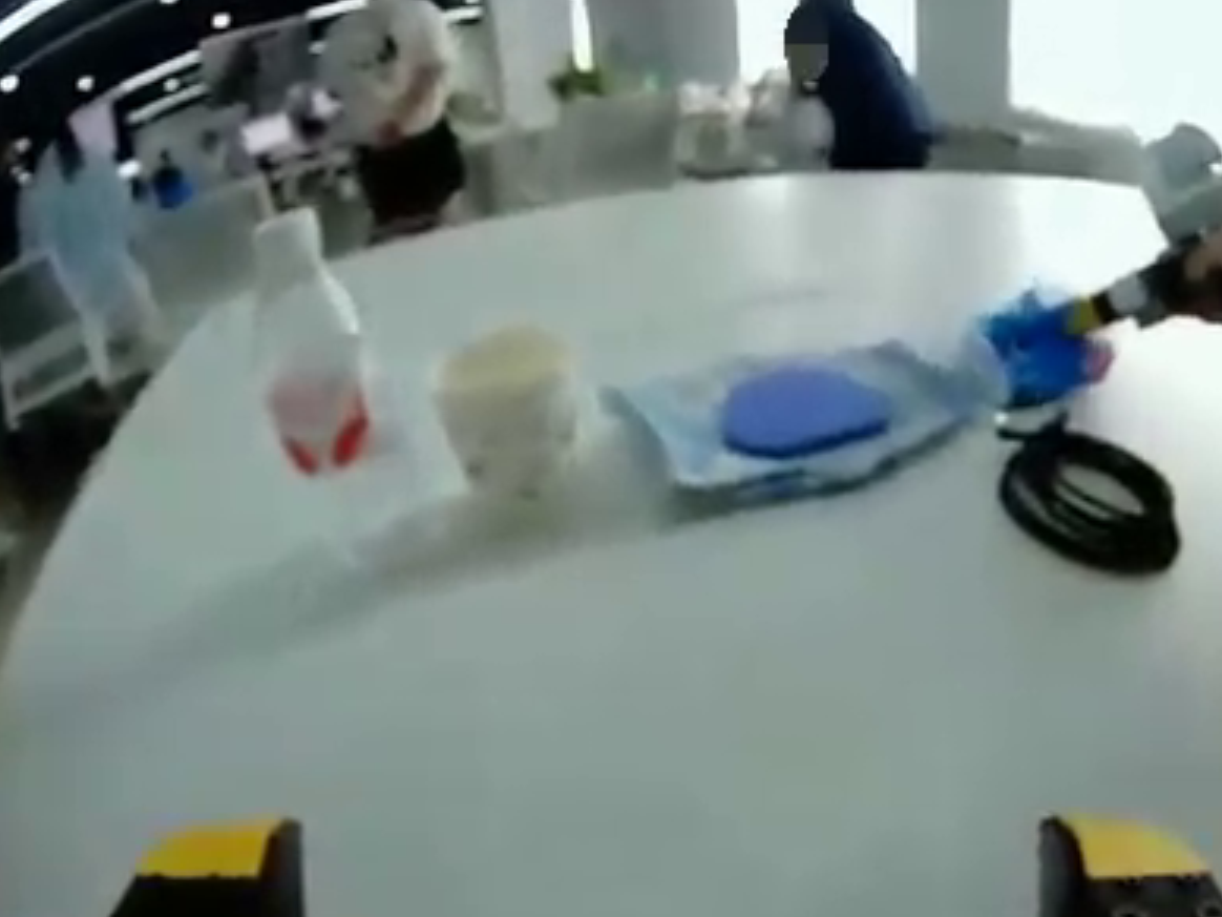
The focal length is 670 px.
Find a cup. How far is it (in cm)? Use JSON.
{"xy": [502, 389], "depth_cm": 28.2}
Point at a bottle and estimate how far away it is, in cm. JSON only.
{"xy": [307, 326], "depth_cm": 24.1}
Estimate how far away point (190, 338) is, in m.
0.714
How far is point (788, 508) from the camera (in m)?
0.331
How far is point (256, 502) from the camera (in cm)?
37.4
